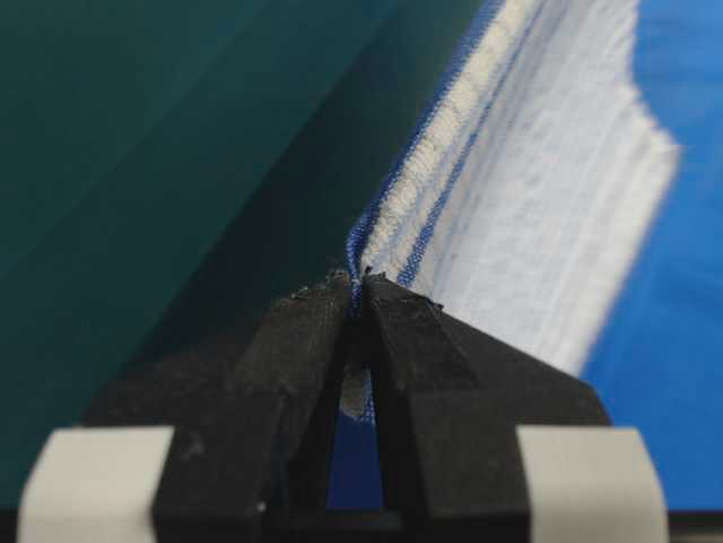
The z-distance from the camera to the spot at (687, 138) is 45 cm.
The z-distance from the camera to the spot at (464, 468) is 8 cm.
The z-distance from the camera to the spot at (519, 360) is 10 cm.
